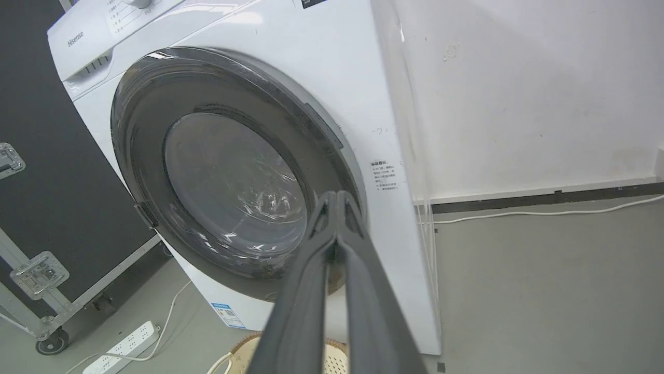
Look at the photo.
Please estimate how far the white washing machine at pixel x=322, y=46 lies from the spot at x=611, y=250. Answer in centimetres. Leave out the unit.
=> 87.2
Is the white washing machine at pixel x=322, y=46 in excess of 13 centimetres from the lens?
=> Yes.
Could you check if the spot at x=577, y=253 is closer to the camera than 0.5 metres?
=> No.
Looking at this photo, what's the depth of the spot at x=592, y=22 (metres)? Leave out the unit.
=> 0.576
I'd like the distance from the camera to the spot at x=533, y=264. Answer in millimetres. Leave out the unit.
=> 666
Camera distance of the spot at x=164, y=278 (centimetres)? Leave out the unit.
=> 118.3
